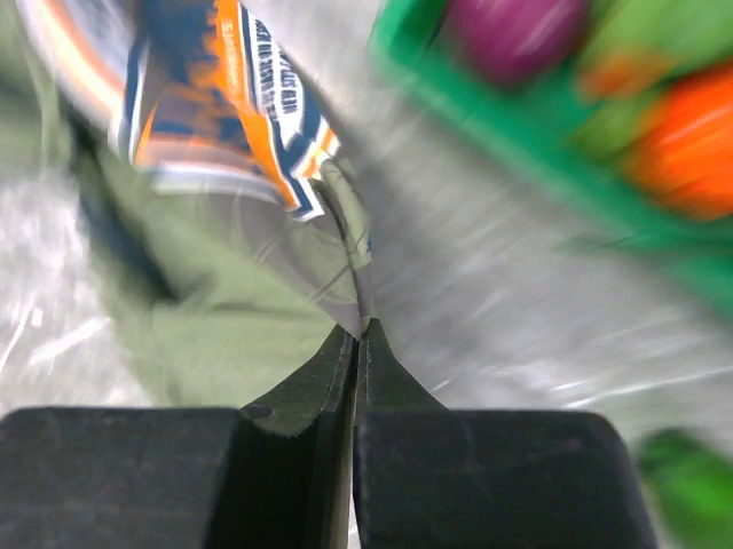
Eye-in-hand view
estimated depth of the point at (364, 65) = 10.8in
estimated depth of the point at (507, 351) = 12.0in
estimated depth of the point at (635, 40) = 8.5in
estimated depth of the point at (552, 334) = 11.8in
